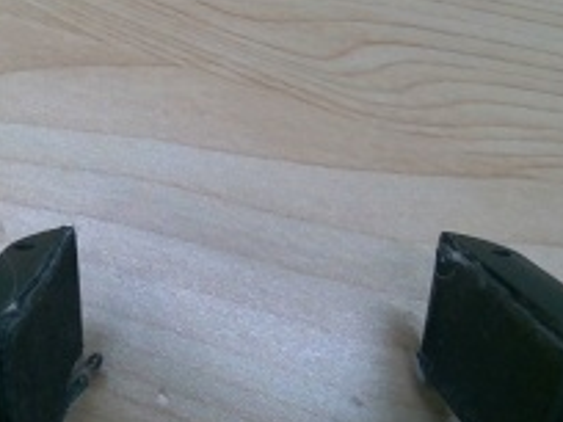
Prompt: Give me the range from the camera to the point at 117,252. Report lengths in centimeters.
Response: 11.5

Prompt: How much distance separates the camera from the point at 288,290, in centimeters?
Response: 11.6

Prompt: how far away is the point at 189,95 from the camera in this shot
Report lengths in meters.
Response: 0.139

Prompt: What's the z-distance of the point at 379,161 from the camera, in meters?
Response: 0.135

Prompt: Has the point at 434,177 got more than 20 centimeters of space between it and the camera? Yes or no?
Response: no

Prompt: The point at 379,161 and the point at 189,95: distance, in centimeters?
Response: 4.5

